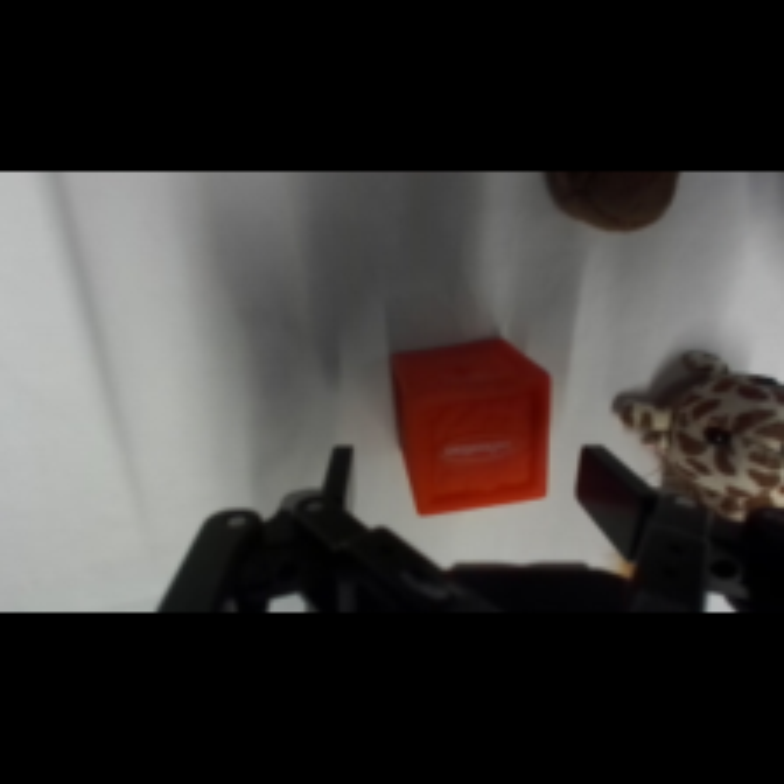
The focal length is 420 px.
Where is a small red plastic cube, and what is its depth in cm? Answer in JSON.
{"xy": [470, 425], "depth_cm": 15.8}
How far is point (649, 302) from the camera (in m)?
0.199
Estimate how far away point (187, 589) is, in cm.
8.0
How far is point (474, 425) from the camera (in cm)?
15.8
